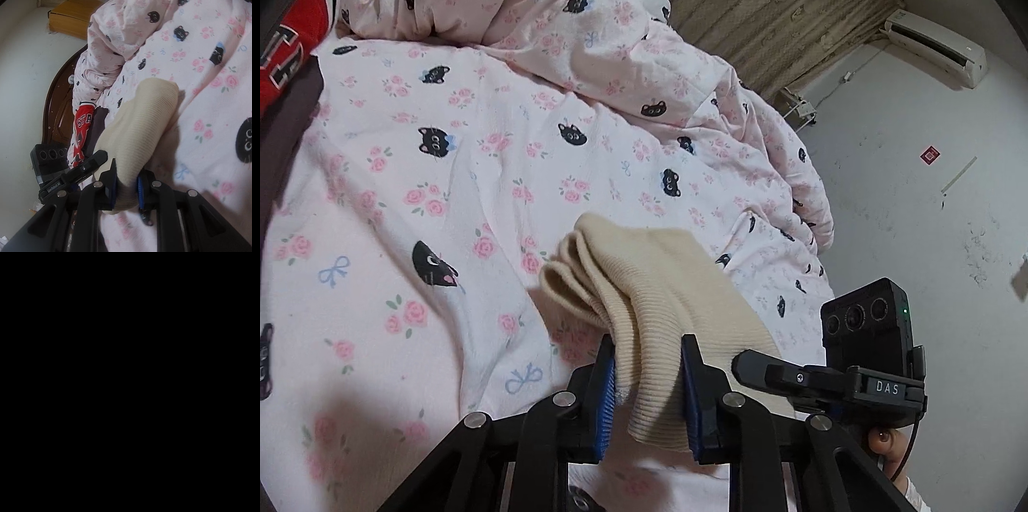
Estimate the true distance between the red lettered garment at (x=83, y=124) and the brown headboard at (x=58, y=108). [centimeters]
125.2 centimeters.
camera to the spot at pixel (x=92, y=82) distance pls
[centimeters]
59.8 centimeters.
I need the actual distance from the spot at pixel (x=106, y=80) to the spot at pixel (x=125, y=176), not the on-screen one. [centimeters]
52.5 centimeters.
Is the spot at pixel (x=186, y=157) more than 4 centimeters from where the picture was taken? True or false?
True.
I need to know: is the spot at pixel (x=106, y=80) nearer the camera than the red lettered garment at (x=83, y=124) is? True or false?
False.
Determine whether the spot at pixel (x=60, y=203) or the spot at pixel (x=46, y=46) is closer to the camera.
The spot at pixel (x=60, y=203).
